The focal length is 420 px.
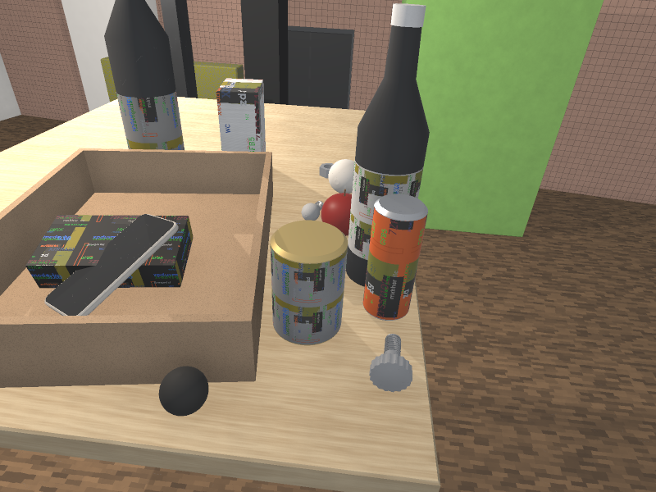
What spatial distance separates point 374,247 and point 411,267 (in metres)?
0.043

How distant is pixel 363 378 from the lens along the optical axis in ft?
1.310

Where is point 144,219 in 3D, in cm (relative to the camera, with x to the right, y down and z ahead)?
(-22.0, -3.2, 50.7)

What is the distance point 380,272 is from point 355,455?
0.571 ft

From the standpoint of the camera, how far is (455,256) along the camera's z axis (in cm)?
216.3

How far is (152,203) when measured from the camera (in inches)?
26.36

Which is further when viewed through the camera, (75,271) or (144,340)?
(75,271)

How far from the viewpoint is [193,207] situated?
2.186ft

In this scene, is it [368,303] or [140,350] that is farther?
[368,303]

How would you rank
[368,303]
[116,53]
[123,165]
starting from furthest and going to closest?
[123,165] → [116,53] → [368,303]

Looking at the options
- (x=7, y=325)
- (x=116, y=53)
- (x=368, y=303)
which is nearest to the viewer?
(x=7, y=325)

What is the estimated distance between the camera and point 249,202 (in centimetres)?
69.0

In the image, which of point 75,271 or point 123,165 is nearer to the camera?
point 75,271

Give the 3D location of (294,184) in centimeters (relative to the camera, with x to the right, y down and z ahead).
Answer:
(-6.0, -11.2, 76.4)

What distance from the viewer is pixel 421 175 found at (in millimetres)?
456

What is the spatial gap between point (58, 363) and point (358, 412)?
0.262 meters

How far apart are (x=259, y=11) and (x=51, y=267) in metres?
2.077

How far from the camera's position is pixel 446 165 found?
7.151 ft

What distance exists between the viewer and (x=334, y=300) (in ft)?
1.344

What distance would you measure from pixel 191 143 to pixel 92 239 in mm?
479

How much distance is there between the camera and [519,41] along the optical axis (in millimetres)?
1849

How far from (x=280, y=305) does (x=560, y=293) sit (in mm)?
1900

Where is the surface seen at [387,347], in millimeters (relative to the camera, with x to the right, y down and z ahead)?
(57, 97, 402)
